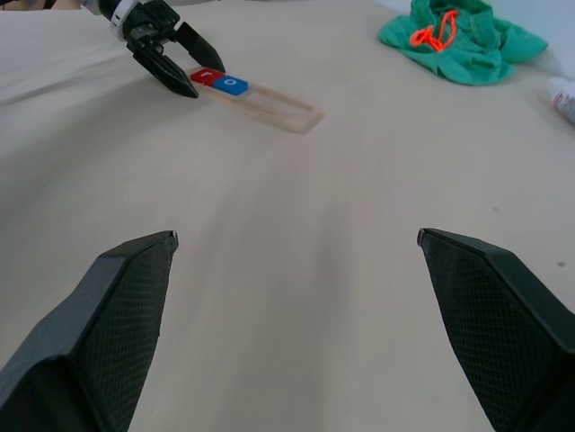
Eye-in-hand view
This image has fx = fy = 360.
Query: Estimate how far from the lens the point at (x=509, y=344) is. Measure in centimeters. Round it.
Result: roughly 6 cm
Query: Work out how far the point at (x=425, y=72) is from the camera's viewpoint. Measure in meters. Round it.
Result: roughly 0.55 m
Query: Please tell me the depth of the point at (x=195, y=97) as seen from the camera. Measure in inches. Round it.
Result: roughly 15 in
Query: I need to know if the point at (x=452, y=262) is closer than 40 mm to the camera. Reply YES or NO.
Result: NO
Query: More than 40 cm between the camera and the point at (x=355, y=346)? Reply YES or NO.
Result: NO
